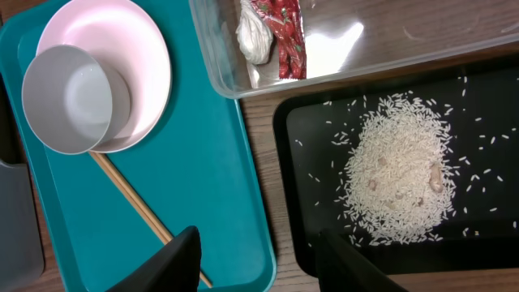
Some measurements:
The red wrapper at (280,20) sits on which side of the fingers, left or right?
Right.
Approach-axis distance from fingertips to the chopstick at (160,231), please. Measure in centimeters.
18.6 centimeters.
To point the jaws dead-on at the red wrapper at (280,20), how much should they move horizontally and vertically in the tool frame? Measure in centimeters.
Right: 2.1 centimeters / up: 7.5 centimeters.
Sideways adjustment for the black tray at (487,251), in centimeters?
Right: 23.1 centimeters.
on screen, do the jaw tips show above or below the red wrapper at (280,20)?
Below.
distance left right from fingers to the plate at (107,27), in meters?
Left: 0.186 meters.
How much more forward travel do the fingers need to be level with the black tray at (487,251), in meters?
0.124 meters.
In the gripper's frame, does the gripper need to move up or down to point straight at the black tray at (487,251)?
Down.
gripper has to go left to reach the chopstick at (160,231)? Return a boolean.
True
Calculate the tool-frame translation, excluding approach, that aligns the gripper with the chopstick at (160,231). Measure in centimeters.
Left: 12.4 centimeters / down: 16.8 centimeters.
